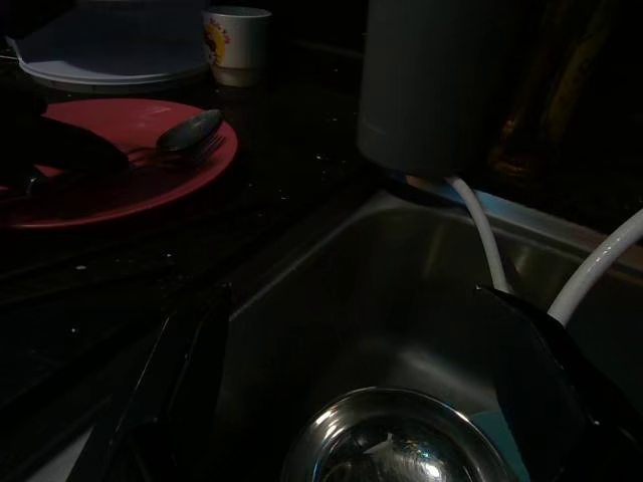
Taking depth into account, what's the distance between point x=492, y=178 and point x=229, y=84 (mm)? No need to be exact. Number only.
343

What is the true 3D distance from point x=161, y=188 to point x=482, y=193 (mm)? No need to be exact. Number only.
272

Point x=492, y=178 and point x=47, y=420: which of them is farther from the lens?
point x=492, y=178

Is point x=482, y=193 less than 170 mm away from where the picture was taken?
No.

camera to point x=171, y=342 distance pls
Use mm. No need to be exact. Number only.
78

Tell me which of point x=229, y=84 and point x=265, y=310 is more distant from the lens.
point x=229, y=84

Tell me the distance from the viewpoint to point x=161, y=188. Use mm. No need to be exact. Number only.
300

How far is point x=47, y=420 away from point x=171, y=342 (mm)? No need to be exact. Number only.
149

